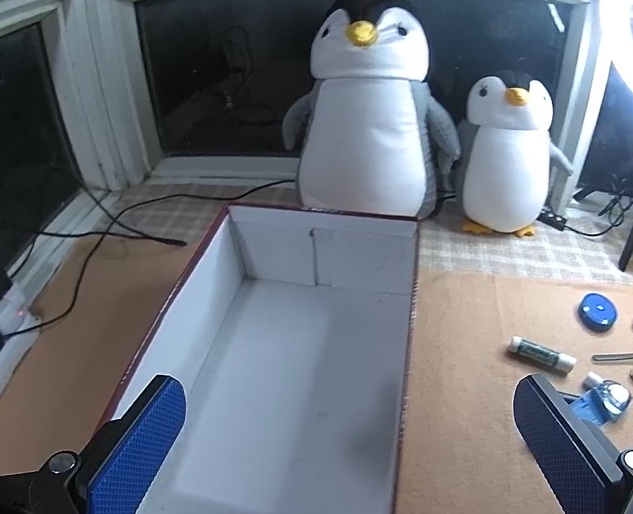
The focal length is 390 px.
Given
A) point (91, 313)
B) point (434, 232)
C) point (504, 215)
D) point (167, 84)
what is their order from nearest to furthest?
point (91, 313) < point (504, 215) < point (434, 232) < point (167, 84)

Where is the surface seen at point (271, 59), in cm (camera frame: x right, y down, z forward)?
(-6.9, -28.5, 51.4)

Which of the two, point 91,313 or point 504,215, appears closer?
point 91,313

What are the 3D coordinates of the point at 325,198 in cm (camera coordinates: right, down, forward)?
(1.0, -7.1, 47.1)

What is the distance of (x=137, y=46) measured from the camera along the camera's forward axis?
0.513m

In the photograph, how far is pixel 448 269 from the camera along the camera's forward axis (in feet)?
1.442

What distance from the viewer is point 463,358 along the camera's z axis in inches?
13.59

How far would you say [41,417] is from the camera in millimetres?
307

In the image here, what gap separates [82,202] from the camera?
0.570 metres

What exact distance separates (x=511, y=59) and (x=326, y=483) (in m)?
0.540

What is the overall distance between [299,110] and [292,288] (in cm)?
22.1

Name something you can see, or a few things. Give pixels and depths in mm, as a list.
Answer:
- red box [288,389]: 334 mm

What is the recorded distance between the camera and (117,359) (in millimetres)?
363

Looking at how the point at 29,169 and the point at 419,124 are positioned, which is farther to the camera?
the point at 29,169

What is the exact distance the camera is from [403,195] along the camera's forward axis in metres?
0.448

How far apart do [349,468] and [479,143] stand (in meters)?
0.378

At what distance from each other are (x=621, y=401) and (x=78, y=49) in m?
0.809

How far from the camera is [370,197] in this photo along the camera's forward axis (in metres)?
0.446
